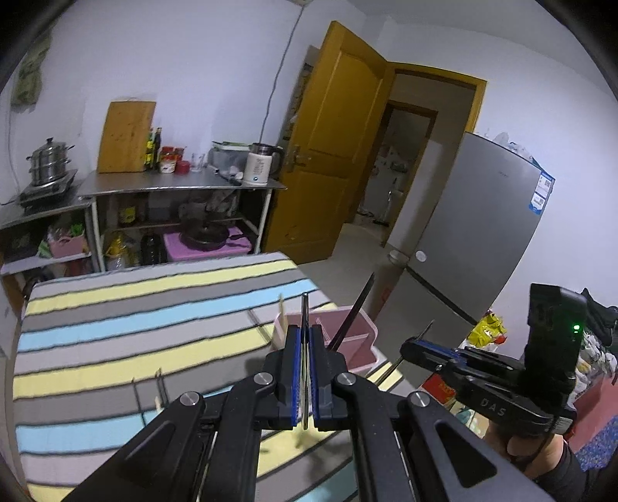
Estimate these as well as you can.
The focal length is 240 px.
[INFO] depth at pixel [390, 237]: 3.07 m
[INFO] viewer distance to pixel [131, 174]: 0.99 m
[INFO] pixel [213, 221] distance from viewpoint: 1.48 m
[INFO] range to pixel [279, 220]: 1.65 m
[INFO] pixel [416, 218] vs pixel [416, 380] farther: pixel [416, 218]
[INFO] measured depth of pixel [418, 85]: 2.13 m
